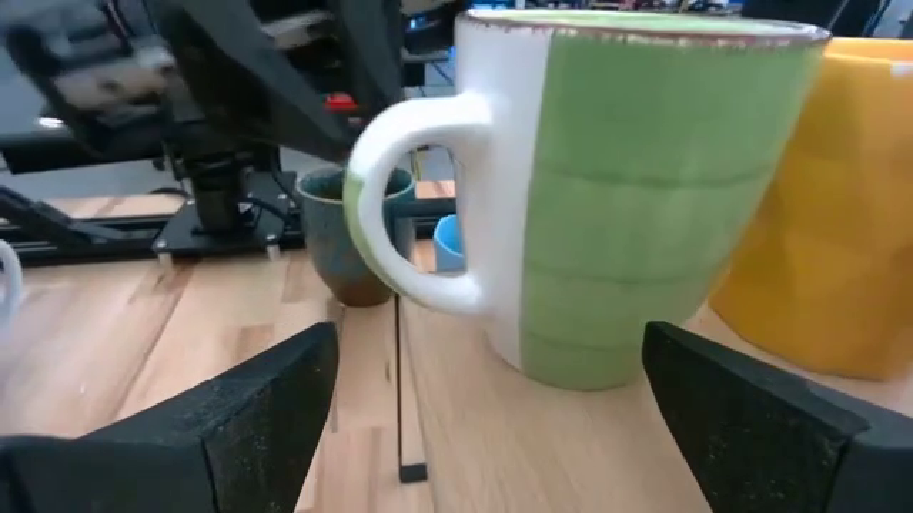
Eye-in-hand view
In its own frame, the gripper should go toward the handle seen at column 442, row 121 by 1.3 cm to the left and 4.8 cm up.
For the fingertips to be even with the handle seen at column 442, row 121, the arm must advance 2.0 cm.
The sideways correction needed to align the end effector with the dark mug is 9.7 cm to the left.
The camera is separated from the dark mug by 39.8 cm.
